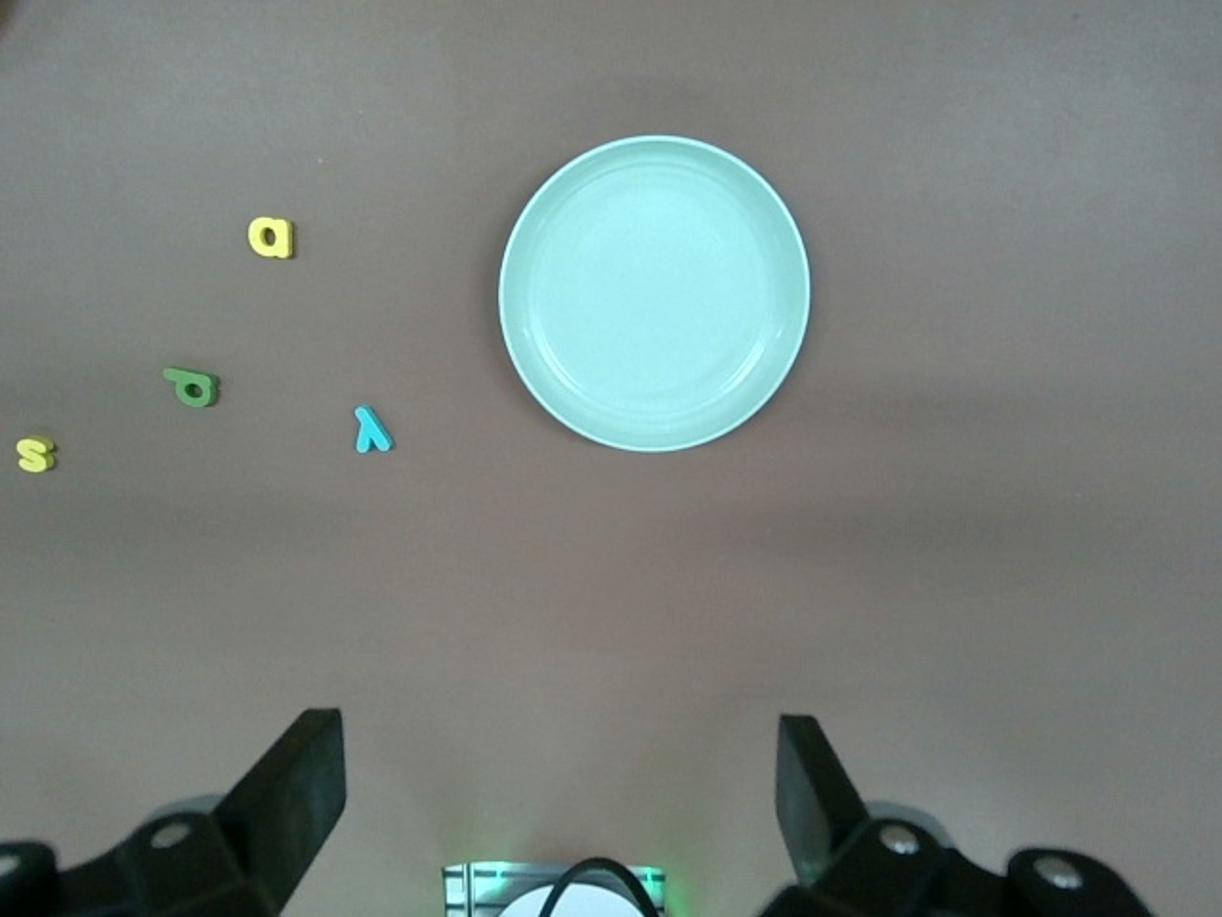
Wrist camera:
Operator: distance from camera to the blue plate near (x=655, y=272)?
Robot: Around 486 mm.
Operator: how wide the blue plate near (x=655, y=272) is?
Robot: About 197 mm across.
